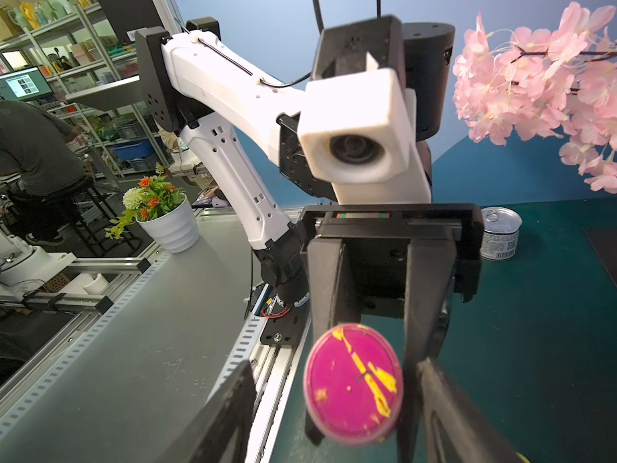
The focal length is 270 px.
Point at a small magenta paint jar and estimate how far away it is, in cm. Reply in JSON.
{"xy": [353, 374], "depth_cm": 9.0}
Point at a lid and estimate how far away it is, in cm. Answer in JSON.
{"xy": [503, 221], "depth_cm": 49.2}
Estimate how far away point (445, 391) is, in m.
0.078
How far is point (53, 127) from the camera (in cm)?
169.1
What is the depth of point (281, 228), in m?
0.447
